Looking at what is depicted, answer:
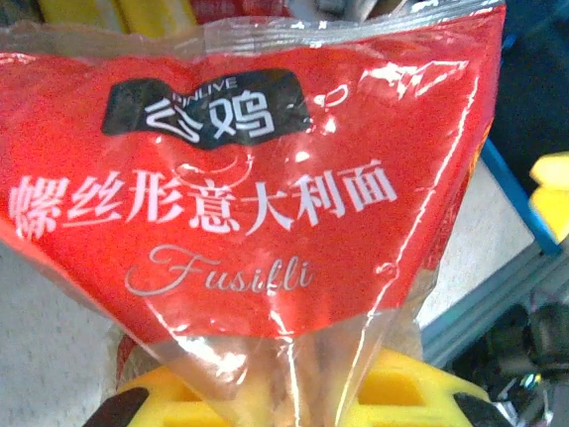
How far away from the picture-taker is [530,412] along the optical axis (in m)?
0.515

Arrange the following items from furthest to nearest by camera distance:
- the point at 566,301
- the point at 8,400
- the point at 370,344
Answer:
the point at 566,301 → the point at 8,400 → the point at 370,344

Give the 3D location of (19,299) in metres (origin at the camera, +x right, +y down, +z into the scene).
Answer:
(-0.242, 0.079, 0.355)

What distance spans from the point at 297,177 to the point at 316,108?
0.050 feet

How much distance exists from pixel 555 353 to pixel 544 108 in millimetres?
453

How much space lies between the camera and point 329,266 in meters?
0.064

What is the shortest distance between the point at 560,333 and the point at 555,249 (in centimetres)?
31.1

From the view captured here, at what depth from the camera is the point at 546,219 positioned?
270 millimetres

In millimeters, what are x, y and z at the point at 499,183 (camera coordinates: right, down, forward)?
(408, -57, 720)

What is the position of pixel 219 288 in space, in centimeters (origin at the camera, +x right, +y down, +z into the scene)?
(-1.0, 1.2, 6.0)

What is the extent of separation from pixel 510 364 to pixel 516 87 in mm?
497

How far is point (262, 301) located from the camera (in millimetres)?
60

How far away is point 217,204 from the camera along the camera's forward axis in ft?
0.220

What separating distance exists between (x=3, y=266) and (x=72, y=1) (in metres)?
0.271

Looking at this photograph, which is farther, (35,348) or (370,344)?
(35,348)

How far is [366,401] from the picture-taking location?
0.233ft

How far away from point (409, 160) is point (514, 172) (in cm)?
80.8

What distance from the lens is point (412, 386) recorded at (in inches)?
2.55

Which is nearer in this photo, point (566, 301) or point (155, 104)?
point (155, 104)

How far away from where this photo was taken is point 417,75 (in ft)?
0.248

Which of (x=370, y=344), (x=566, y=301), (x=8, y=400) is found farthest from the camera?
(x=566, y=301)

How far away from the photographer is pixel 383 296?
0.206 ft

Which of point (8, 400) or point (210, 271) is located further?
point (8, 400)
